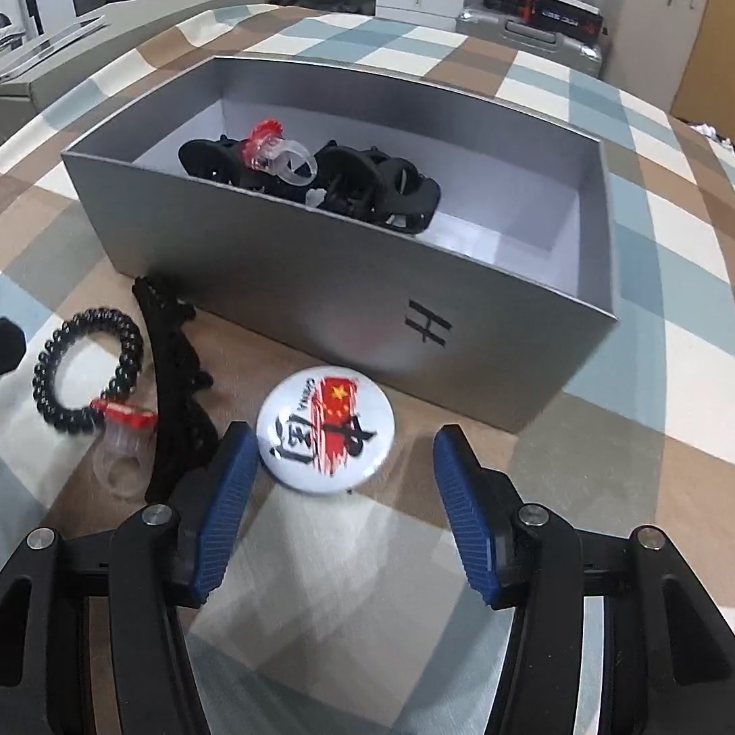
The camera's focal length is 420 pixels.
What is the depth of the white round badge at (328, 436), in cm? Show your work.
Real size ~ 4.0 cm
Edge pixels: (296, 372), (354, 488)
Apparent size = sqrt((354 - 296)**2 + (488 - 372)**2) = 130 px
Distance from the camera = focal length * real size / apparent size = 420 * 4.0 / 130 = 12.9 cm
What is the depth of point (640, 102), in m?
0.344
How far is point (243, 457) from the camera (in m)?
0.098
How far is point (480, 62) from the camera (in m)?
0.347
